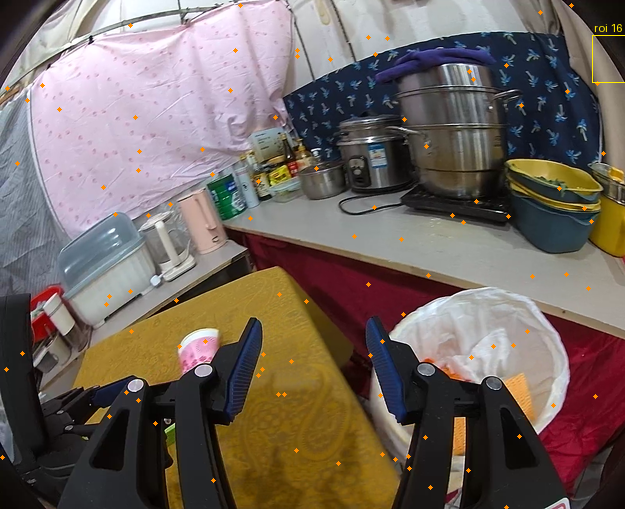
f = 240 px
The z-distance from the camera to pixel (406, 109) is 44.7 centimetres.
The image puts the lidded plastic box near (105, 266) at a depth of 58.6 centimetres.
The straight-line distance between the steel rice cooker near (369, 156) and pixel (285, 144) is 58.7 centimetres.
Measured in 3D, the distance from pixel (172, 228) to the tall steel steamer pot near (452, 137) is 102.4 centimetres.
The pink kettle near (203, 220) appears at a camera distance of 84.4 centimetres.
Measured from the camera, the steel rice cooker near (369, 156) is 69.2 centimetres away.
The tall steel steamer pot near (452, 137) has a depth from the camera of 39.4 centimetres.
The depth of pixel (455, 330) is 32.4 centimetres.
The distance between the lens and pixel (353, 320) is 81.5 centimetres.
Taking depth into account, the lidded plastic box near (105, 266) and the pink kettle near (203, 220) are 41.3 centimetres apart.
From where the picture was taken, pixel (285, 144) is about 110.8 centimetres away.
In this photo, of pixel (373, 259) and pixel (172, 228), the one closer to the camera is pixel (373, 259).
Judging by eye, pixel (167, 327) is 47.3 centimetres from the camera.
